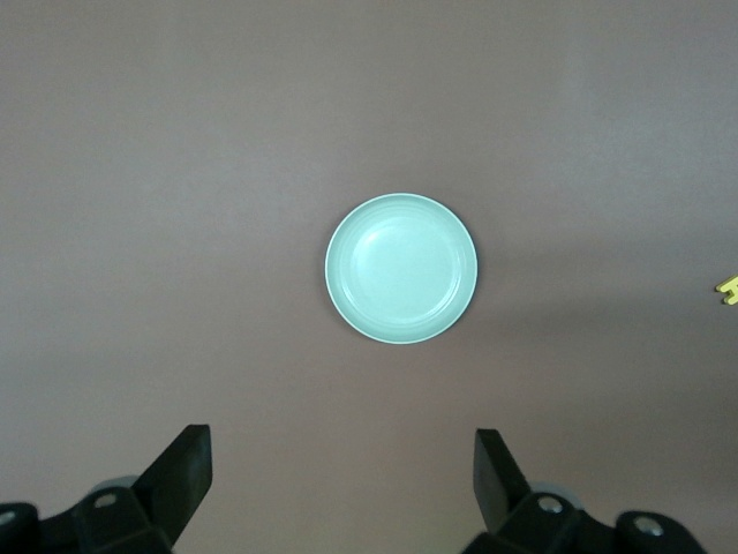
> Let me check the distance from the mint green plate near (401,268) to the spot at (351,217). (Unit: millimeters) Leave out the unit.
97
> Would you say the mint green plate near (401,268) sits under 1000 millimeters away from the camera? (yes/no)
Yes
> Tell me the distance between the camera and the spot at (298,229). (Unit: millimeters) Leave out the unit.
614
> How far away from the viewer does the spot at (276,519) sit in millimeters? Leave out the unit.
680
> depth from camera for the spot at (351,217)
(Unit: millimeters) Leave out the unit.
588
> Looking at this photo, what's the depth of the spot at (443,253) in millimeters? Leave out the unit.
604
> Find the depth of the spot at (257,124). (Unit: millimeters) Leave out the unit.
597
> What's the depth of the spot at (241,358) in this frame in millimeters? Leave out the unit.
644
